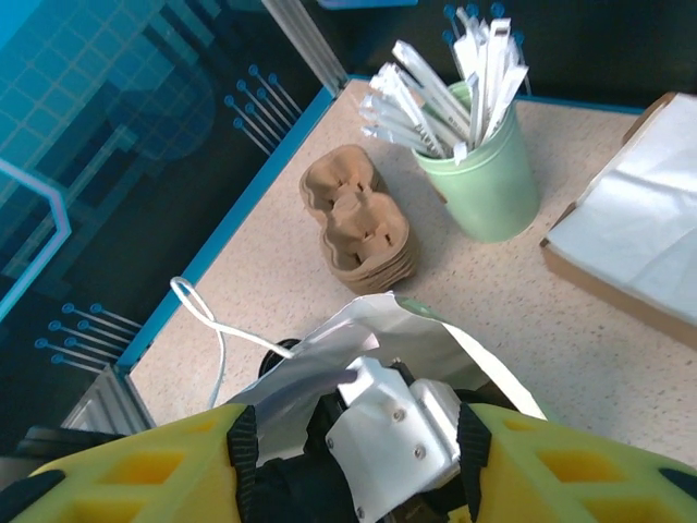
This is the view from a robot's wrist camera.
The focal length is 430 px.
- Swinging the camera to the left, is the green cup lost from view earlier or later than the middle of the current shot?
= earlier
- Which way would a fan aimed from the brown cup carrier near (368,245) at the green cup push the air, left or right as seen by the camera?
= right
